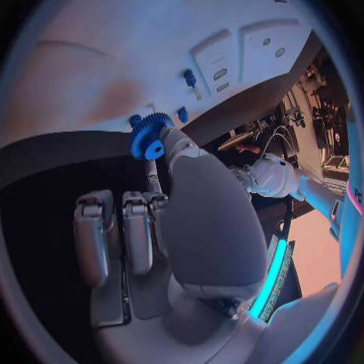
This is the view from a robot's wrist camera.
Question: How much distance separates the camera from the spot at pixel (x=107, y=85)? [centimeters]
Answer: 7.9 cm or so.

Question: In terms of distance to the camera, which is greater: the spot at pixel (x=106, y=145) or the spot at pixel (x=137, y=107)?
Answer: The more distant is the spot at pixel (x=106, y=145).

Question: Next: the spot at pixel (x=196, y=102) or the spot at pixel (x=187, y=131), which is closer to the camera?
Answer: The spot at pixel (x=196, y=102) is closer.

Question: Depth estimate for the spot at pixel (x=181, y=113), please. [centimeters]
Answer: It's about 19.8 cm away.

Question: How far from the camera would you say the spot at pixel (x=115, y=132) is? [centimeters]
Answer: 17.2 cm from the camera.

